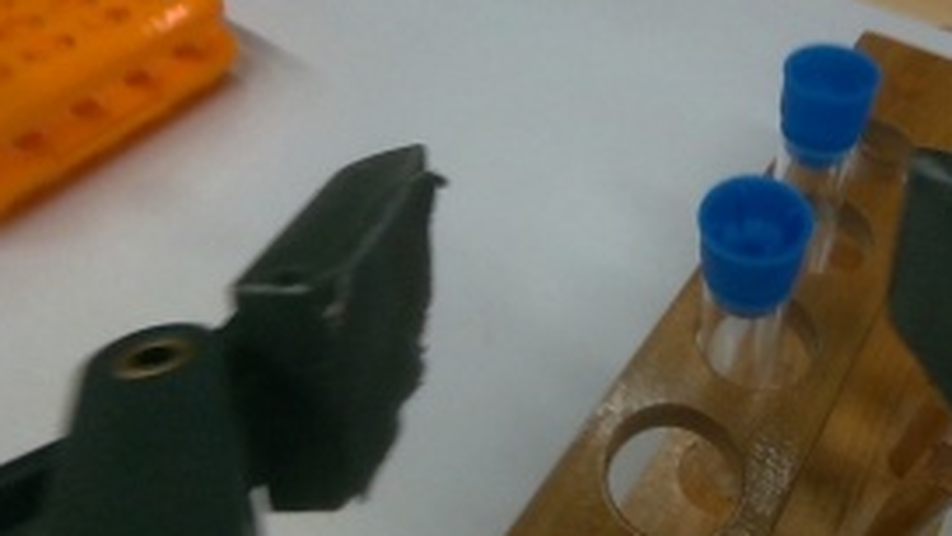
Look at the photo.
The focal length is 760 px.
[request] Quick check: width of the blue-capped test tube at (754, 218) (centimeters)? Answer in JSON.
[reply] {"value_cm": 1.3}
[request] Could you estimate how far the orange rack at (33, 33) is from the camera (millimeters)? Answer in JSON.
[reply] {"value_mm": 283}
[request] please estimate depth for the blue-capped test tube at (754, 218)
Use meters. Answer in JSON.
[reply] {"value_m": 0.114}
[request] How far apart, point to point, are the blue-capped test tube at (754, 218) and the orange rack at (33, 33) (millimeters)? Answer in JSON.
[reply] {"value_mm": 292}
